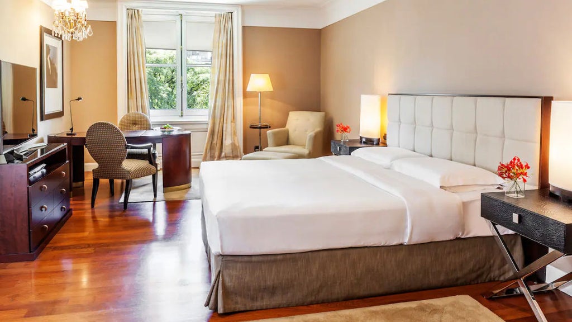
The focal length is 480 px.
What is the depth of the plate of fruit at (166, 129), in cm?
598.0
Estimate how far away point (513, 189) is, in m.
2.67
